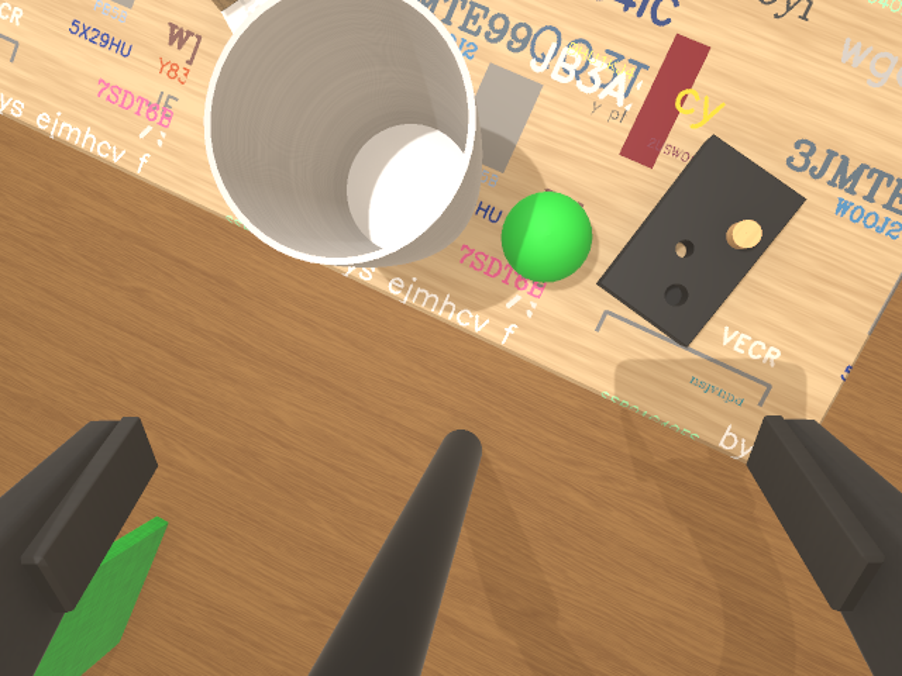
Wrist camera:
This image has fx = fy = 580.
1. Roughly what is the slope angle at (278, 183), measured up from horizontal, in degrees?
86°.
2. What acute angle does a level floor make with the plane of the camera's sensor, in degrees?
8°.
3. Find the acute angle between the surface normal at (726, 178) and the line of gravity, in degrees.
0°.
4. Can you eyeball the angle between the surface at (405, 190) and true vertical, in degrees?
90°.
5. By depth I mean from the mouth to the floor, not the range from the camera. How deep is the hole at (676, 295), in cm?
1 centimetre.
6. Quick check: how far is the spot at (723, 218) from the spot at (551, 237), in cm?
8 centimetres.
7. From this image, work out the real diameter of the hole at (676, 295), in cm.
1 centimetre.
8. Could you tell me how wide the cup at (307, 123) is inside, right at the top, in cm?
8 centimetres.
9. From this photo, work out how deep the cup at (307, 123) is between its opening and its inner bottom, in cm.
11 centimetres.
